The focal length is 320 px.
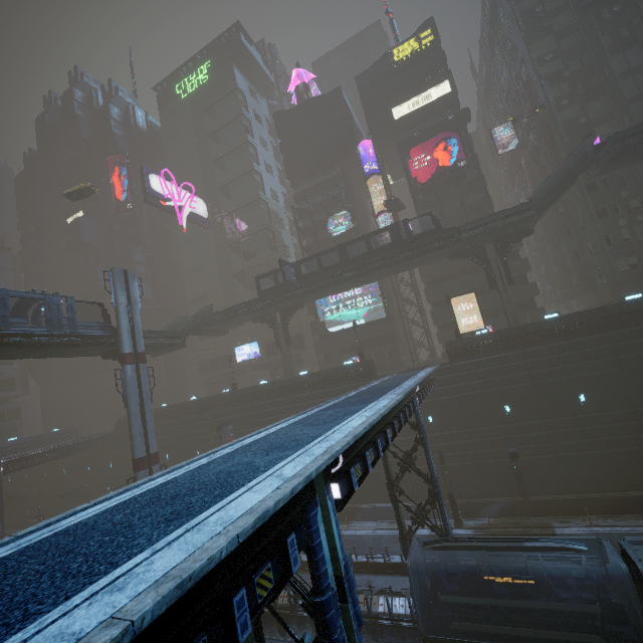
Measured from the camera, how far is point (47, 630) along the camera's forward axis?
2646 millimetres

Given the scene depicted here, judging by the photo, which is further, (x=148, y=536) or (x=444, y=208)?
(x=444, y=208)

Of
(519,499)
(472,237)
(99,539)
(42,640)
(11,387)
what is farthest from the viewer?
(11,387)

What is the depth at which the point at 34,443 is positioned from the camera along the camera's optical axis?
53.7m

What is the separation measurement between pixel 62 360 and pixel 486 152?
109354mm

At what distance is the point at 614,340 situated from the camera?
998 inches

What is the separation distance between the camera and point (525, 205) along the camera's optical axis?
29.0 m

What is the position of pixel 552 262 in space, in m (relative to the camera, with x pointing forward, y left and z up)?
(45.72, -32.79, 8.36)

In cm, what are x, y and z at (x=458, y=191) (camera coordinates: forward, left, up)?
(3941, -1681, 1595)

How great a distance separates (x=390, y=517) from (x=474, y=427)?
11.1 meters

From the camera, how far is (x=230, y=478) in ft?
20.1

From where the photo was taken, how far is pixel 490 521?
969 inches

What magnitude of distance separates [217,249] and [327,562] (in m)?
62.7

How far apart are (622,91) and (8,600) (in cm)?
5401

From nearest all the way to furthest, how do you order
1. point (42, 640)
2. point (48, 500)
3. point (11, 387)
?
1. point (42, 640)
2. point (48, 500)
3. point (11, 387)

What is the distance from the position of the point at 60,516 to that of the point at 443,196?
153 feet

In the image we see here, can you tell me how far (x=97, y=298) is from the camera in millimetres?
71688

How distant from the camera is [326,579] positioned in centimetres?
607

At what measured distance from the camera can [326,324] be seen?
154ft

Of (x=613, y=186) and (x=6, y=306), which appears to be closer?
(x=6, y=306)

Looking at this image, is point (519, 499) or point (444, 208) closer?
point (519, 499)

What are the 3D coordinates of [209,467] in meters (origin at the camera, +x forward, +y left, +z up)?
(7.55, 2.63, -3.44)

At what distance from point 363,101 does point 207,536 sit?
55772mm
